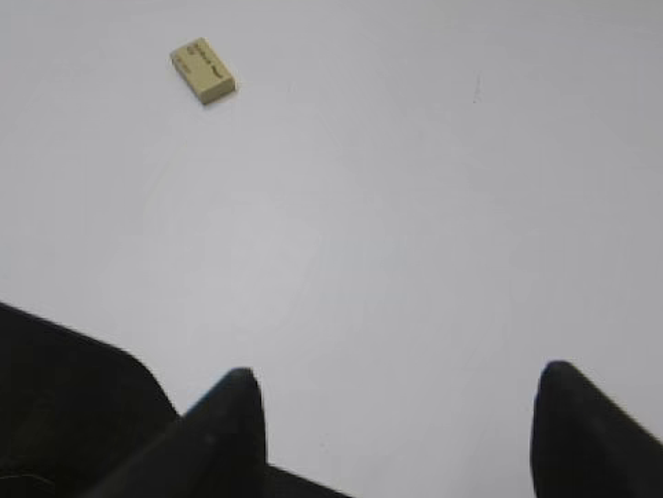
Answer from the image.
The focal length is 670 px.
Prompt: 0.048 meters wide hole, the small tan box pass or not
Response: Yes

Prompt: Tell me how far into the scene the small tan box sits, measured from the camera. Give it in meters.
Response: 0.366

